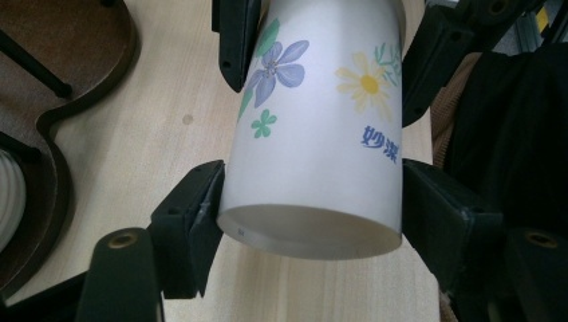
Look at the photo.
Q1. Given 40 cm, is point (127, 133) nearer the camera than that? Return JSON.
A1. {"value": true}

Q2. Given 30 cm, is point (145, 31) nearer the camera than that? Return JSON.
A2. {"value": true}

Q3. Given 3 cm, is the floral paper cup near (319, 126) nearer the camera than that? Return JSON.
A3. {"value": false}

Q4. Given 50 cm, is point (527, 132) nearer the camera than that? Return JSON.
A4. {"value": true}

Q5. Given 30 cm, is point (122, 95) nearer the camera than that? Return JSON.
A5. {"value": true}

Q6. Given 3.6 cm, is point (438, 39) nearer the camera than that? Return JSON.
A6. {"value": false}

